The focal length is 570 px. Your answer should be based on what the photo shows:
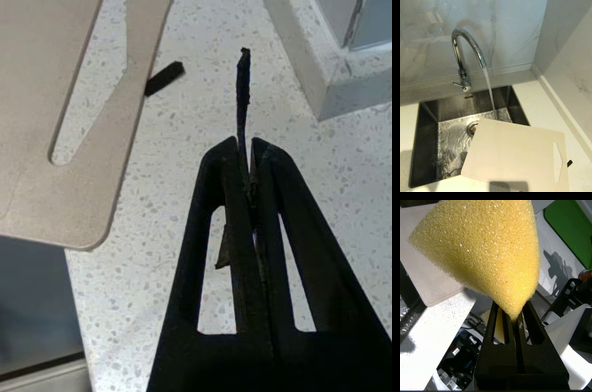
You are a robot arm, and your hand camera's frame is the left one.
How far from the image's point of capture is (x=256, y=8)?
390 millimetres

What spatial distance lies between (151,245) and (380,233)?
0.432 ft

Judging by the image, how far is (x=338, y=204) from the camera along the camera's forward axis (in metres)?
0.336

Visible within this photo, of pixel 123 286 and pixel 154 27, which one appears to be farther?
pixel 154 27

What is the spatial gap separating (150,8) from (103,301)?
202 mm

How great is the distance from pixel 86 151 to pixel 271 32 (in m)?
0.148

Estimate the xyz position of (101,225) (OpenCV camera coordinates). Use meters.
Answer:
(-0.055, 0.017, 0.329)

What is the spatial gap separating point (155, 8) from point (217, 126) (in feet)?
0.331

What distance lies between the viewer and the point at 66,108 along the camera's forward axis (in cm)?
36.1

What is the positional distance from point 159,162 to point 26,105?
0.095 meters

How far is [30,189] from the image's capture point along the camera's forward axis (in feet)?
1.113

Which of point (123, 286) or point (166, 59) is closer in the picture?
point (123, 286)

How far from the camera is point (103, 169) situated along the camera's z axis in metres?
0.343

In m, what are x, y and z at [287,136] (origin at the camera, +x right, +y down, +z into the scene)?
(0.056, -0.037, 0.354)

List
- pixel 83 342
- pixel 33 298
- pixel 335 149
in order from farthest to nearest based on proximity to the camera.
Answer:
pixel 33 298, pixel 335 149, pixel 83 342

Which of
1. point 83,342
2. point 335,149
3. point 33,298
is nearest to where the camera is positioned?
point 83,342

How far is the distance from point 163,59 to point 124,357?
19.1cm

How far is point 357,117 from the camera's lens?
1.173ft

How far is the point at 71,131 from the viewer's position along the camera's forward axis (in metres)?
0.355

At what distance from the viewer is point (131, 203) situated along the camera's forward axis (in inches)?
13.25

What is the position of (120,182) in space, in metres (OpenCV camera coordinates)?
(-0.046, -0.008, 0.341)

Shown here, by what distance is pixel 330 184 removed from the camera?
0.341 metres

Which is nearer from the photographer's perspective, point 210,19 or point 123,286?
point 123,286
